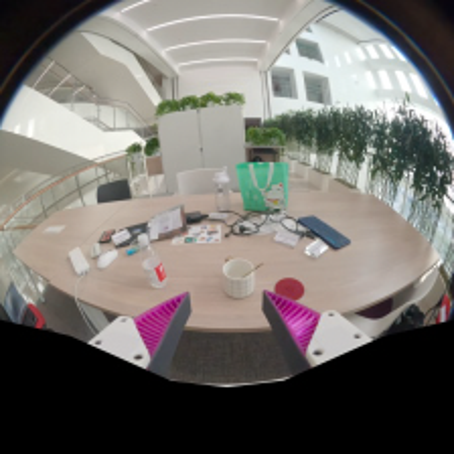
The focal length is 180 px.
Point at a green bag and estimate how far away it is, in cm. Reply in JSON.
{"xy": [264, 187], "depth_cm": 87.5}
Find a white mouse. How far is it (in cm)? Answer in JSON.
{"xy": [108, 258], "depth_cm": 59.0}
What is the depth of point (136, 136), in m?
4.939
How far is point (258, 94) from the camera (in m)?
5.771
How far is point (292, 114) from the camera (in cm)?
374.5
